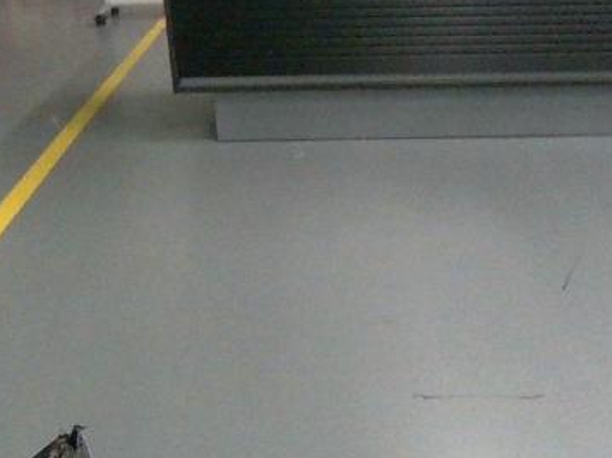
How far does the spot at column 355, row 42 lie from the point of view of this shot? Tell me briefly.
About 1.72 m.
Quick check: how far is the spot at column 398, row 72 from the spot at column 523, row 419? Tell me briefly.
Straight line: 1.06 m.
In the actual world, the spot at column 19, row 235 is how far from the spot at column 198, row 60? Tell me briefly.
Close to 0.63 m.
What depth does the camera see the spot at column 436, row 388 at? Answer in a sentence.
The camera is 0.97 m from the spot at column 436, row 388.
